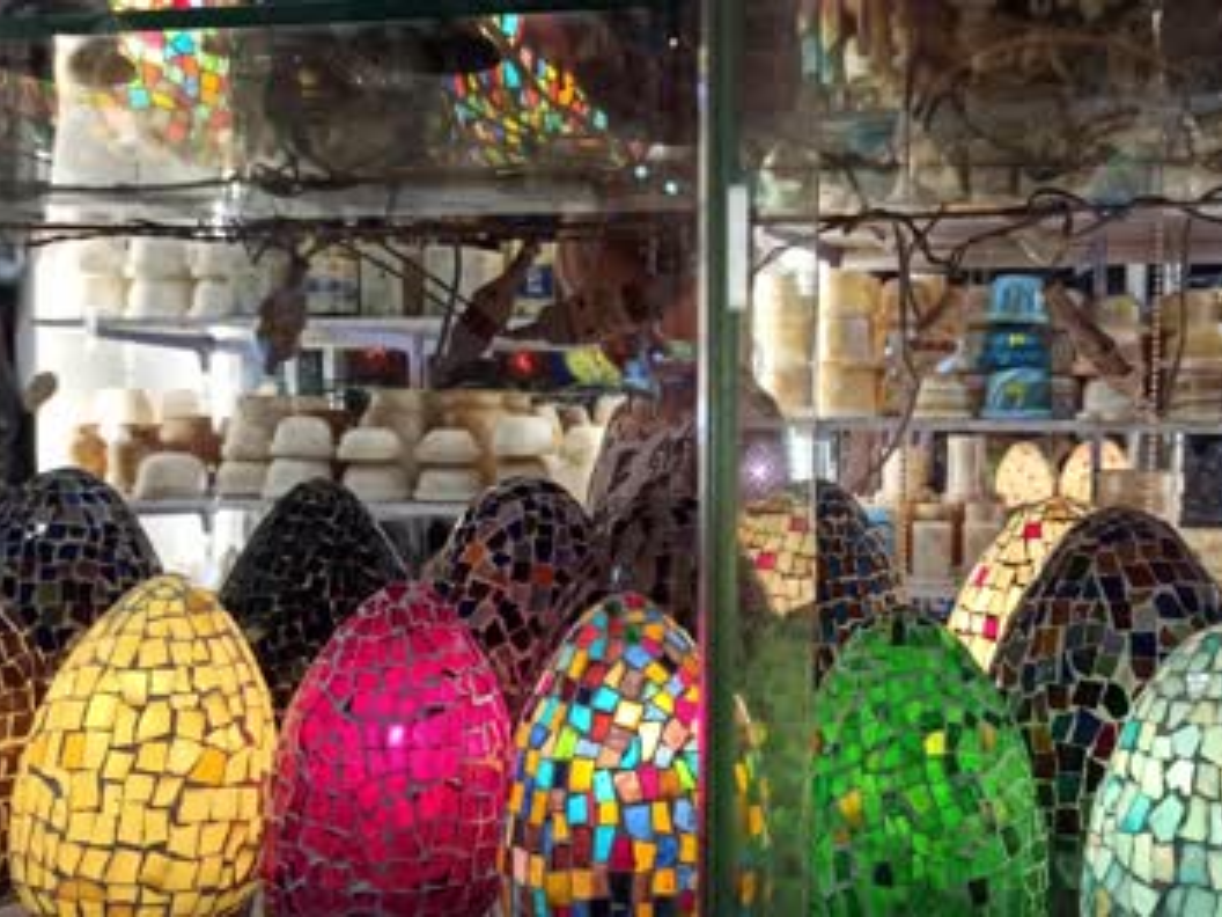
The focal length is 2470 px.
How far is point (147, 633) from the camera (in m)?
1.126
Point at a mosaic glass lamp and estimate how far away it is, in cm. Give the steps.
Position in the image: (1095, 658)
Edges: (1057, 901), (1143, 515)
Apparent span = √((1143 - 1057)² + (901 - 515)²) = 395 px
Actual span ≈ 18.8 cm
Distance = focal length × actual span / apparent span = 2470 × 18.8 / 395 = 117.6 cm
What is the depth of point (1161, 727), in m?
1.041
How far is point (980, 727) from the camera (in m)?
1.099
